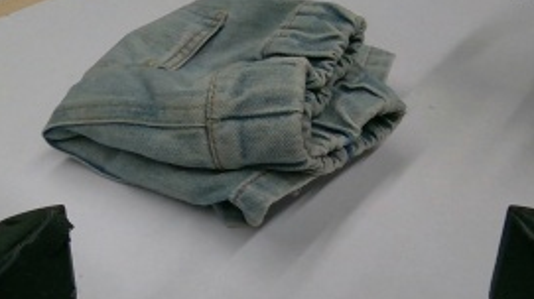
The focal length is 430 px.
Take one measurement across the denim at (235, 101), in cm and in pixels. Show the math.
Actual span ~ 16.6 cm
Edges: (118, 180), (359, 18)
Span in the image = sqrt((359 - 118)**2 + (180 - 18)**2) = 290 px
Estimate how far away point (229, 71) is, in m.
0.21
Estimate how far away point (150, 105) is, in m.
0.22
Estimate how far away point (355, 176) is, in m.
0.26
